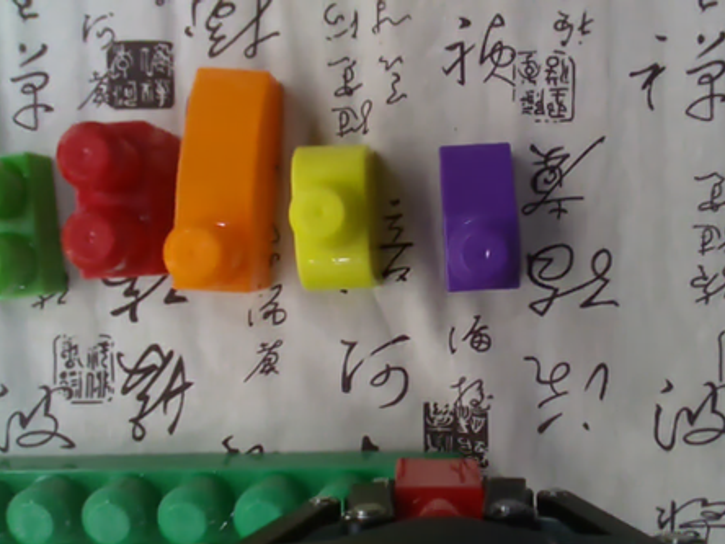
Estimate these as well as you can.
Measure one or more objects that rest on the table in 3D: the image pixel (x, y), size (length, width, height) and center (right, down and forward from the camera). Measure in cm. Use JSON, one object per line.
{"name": "yellow toy block", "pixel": [333, 206], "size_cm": [5.7, 3.3, 5.4], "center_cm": [-1.0, -2.2, 31.0]}
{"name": "orange toy block", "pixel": [221, 237], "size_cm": [9.1, 3.5, 5.5], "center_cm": [-5.5, -3.8, 31.5]}
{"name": "purple toy block", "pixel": [477, 185], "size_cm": [6.0, 3.0, 5.4], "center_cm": [4.8, -2.3, 30.2]}

